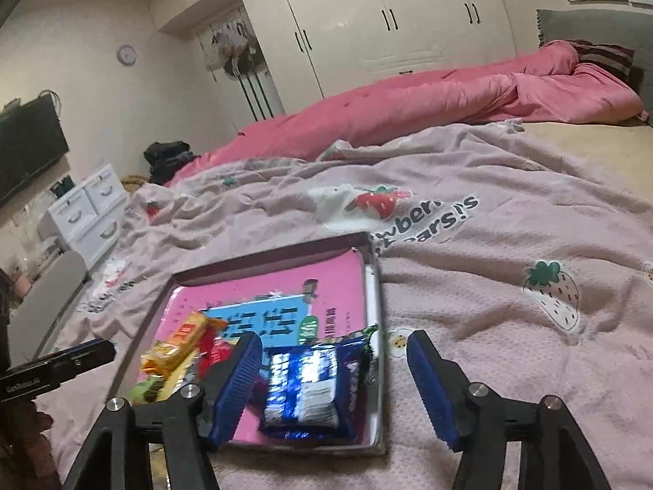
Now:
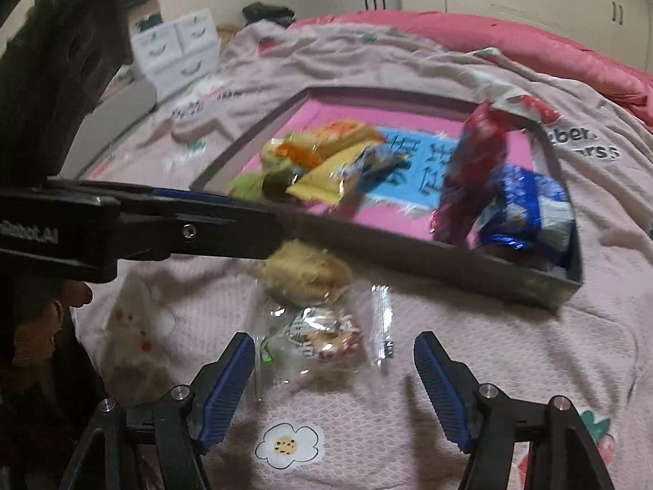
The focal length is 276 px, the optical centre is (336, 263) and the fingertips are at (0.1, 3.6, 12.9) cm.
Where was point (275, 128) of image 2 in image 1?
[153, 329]
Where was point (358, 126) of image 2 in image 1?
[197, 325]
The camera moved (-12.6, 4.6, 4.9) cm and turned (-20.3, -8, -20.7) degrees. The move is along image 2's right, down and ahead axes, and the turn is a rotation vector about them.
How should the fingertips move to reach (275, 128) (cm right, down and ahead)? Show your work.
Same point in image 1: (153, 329)
Lens distortion: too large to triangulate
Depth ~ 28.4 cm
Right of the camera ~ -7.0 cm
Down from the camera ~ -15.6 cm
From the fingertips = (right, down, depth) - fingertips = (-7.0, -15.6, 28.4) - (0.1, 3.6, 12.9) = (-7.1, -19.2, 15.5) cm
If I closed now, would that point be between the fingertips? no
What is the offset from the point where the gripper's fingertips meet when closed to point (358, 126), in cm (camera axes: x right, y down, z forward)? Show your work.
Same point in image 1: (197, 325)
Lens distortion: too large to triangulate
Depth ~ 22.8 cm
Right of the camera ~ 2.0 cm
Down from the camera ~ -12.5 cm
From the fingertips = (right, down, depth) - fingertips = (2.0, -12.5, 22.8) - (0.1, 3.6, 12.9) = (1.9, -16.1, 9.9) cm
If I closed now, would that point be between the fingertips? no
